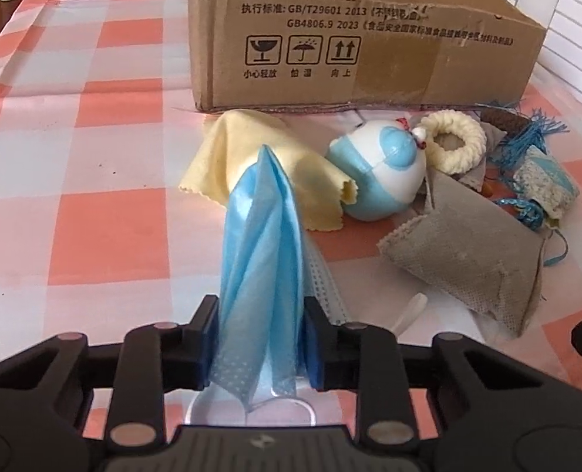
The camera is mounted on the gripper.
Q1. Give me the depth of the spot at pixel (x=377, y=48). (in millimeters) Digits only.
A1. 248

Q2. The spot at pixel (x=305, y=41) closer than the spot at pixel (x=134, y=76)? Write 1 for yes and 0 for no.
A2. 1

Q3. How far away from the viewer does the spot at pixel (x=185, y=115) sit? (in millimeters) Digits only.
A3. 258

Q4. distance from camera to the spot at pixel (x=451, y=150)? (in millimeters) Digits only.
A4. 228

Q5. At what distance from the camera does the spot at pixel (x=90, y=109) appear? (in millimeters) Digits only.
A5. 250

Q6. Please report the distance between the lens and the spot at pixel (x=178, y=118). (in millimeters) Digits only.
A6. 255

